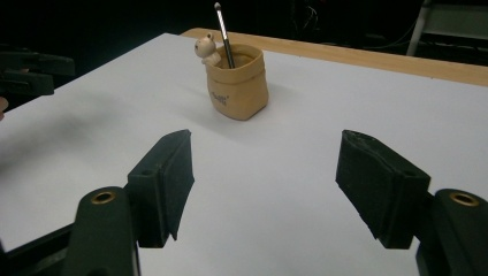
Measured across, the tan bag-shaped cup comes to 2.9 inches.
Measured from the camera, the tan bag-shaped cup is 11.7 inches away.
